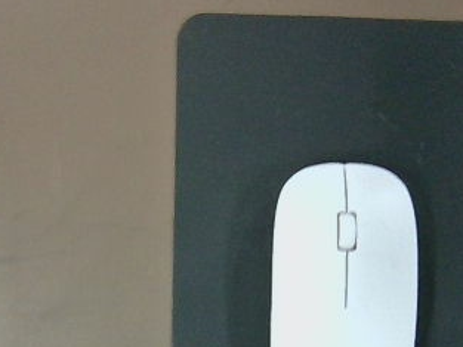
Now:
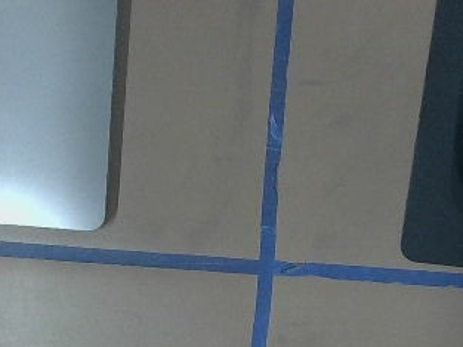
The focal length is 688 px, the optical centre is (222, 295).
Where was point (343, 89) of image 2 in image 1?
[54, 265]
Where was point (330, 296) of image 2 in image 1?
out of view
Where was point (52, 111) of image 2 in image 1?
out of view
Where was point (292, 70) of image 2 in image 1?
out of view
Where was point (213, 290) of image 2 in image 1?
out of view
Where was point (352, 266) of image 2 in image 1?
out of view
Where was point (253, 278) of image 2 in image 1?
out of view
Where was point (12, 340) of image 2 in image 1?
out of view
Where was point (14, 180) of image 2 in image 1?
out of view
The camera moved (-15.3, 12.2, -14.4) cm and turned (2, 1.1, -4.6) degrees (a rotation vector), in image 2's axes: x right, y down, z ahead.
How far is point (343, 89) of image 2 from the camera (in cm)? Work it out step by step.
Same point in image 1: (54, 265)
Lens distortion: small
Without the rotation = (54, 265) rotated by (-2, -1.1, 4.6) degrees = (42, 275)
Parallax in x = 42 - 343 = -301 px
Pixels from centre = 42 - 222 = -180 px
Depth = (focal length × move right - pixels from centre × move ahead) / parallax = (688 × (-15.3) - (-180) × (-14.4)) / (-301) = (-10526.4 - 2592) / (-301) = -13118.4 / (-301) = 43.6 cm
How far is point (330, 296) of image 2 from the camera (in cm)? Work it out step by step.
Same point in image 1: out of view, so can't triangulate
Depth ≈ 45.3 cm
